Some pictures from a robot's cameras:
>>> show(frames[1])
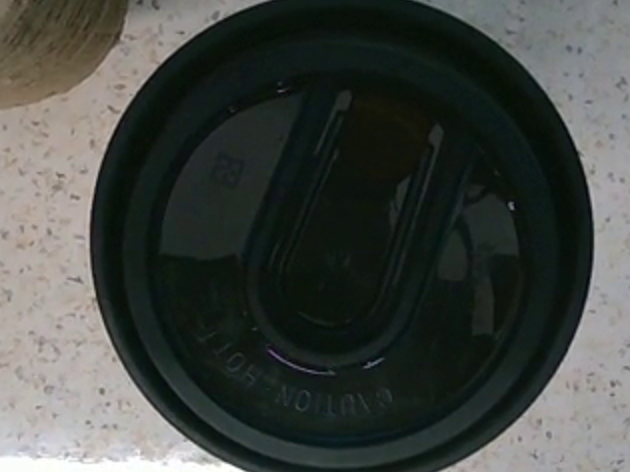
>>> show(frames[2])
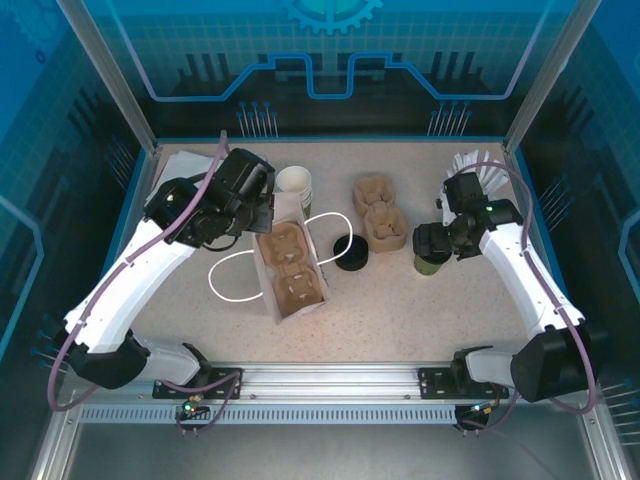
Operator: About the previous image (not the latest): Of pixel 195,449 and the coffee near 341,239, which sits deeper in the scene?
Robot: Pixel 195,449 is farther.
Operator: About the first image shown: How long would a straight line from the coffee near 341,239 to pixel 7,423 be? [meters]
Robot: Approximately 0.182 m.
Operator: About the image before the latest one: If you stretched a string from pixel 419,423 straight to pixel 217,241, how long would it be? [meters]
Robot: ~0.046 m
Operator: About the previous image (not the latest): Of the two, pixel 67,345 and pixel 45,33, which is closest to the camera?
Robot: Pretty sure it's pixel 45,33.
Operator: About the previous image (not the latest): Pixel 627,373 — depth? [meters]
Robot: Depth: 0.249 m.
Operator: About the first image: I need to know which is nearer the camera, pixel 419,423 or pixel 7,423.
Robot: Pixel 419,423.
